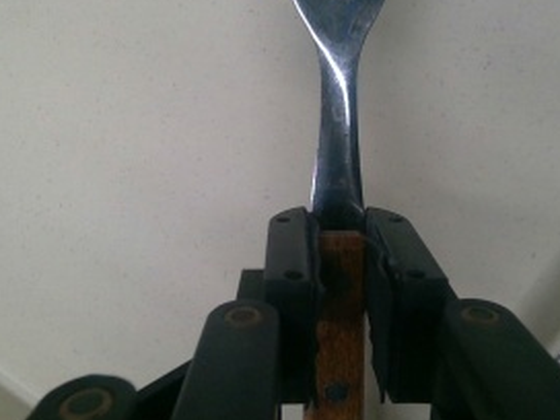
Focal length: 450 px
[INFO] the fork at (336,270) depth: 9.0cm
[INFO] the surface at (445,186) distance to camera: 12.2cm
[INFO] the surface at (316,225) depth (from camera): 9.4cm
[INFO] the surface at (15,406) z-depth: 16.7cm
[INFO] the surface at (509,221) camera depth: 11.8cm
[INFO] the surface at (38,227) distance from viewpoint: 15.8cm
[INFO] real distance the fork at (336,270) to the surface at (38,227): 11.7cm
[INFO] farther one between the surface at (266,355) and the surface at (326,186): the surface at (326,186)
